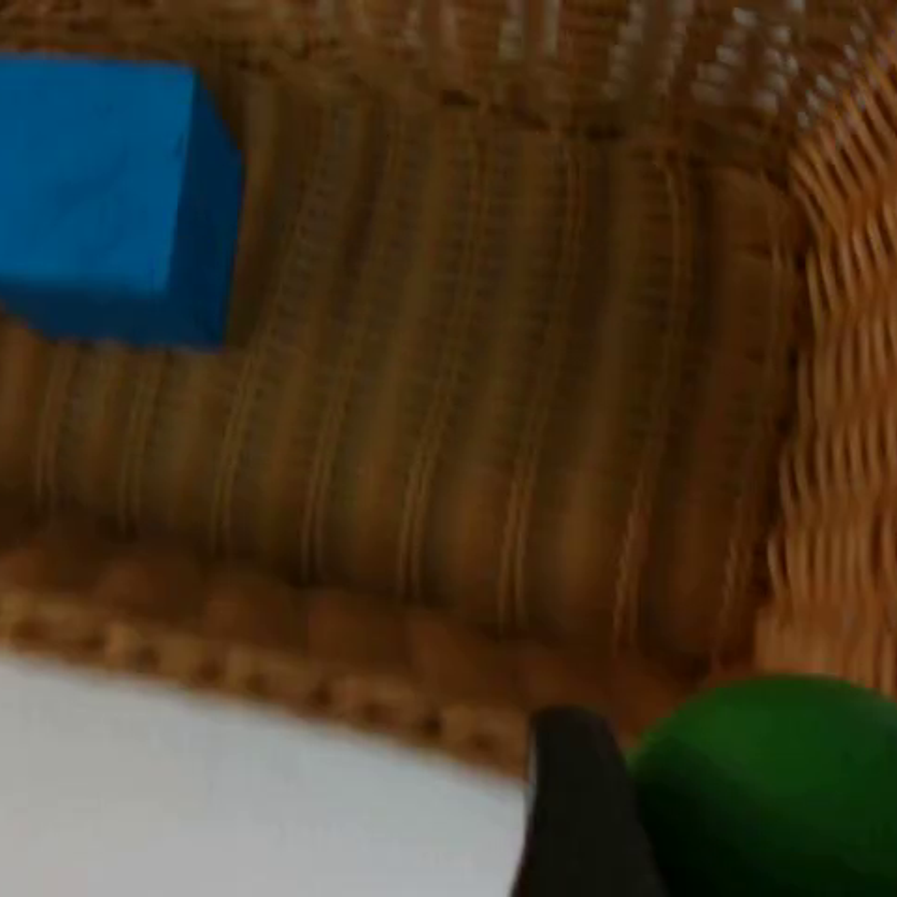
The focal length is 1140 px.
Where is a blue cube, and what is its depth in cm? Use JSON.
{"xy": [98, 223], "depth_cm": 24.9}
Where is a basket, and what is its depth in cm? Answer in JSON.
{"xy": [593, 406], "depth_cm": 29.0}
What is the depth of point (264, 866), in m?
0.293
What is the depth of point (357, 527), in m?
0.291
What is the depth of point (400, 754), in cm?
29.4
